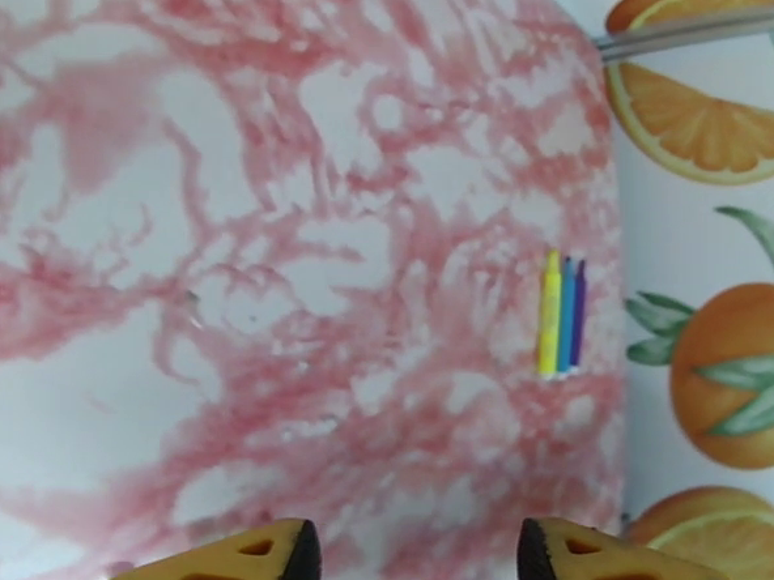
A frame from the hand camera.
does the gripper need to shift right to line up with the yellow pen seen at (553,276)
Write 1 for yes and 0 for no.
1
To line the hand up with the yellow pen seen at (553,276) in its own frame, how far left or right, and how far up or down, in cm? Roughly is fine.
right: 12 cm, then down: 15 cm
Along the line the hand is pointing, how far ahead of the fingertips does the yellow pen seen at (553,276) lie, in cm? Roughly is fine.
approx. 39 cm
